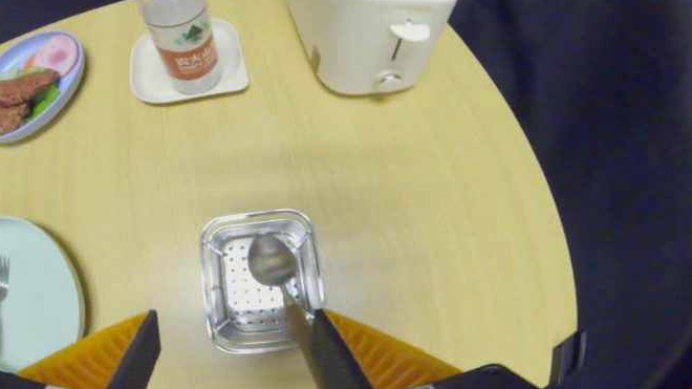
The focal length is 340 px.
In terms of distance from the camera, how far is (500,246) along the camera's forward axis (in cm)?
34.9

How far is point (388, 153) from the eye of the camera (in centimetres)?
36.2

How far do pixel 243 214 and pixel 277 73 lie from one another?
8.08 inches

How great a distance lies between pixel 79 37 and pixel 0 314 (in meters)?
0.47

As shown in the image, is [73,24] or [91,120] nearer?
[91,120]

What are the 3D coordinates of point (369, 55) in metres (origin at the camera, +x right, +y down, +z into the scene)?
(0.030, -0.146, 0.292)

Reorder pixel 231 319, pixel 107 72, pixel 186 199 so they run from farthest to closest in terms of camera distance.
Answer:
1. pixel 107 72
2. pixel 186 199
3. pixel 231 319

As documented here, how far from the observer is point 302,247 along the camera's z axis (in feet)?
0.97

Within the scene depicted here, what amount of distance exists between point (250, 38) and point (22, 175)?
35.7cm

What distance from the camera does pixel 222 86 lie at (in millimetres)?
341

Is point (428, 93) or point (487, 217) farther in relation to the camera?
point (428, 93)

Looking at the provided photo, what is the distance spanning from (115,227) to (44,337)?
6.48 inches

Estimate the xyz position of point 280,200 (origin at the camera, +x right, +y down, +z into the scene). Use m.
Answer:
(-0.062, 0.007, 0.318)

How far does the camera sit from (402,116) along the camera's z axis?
38.5 cm

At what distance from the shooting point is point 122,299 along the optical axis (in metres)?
0.25

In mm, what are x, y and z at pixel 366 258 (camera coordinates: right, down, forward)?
(22, 68, 315)

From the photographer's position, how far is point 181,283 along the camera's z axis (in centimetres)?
26.9

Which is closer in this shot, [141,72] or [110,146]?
[110,146]

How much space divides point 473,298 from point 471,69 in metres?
0.35

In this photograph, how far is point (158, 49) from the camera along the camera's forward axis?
0.832ft

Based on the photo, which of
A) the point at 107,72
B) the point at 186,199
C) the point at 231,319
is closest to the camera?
the point at 231,319

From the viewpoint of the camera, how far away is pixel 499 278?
33.6 cm

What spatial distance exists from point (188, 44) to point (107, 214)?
209mm
